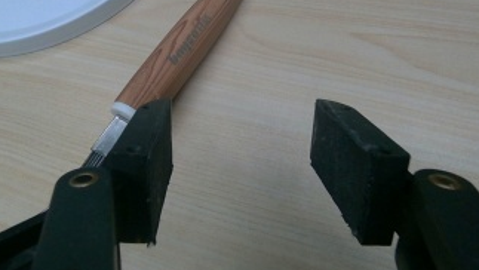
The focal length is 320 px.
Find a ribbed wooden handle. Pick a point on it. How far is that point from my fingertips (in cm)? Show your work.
Where the fingertips would meet: at (240, 120), depth ≈ 11.2 cm
Ribbed wooden handle: at (165, 70), depth ≈ 16.1 cm
Forward = object depth - fingertip depth = 16.1 - 11.2 = 4.9 cm
Right of the fingertips ≈ -3.3 cm
Down from the fingertips ≈ -2.2 cm
Total distance = √(forward² + right² + down²) = √(4.9² + (-3.3)² + (-2.2)²) = 6.3 cm
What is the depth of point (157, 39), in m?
0.201
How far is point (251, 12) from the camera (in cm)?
20.3
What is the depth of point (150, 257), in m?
0.135
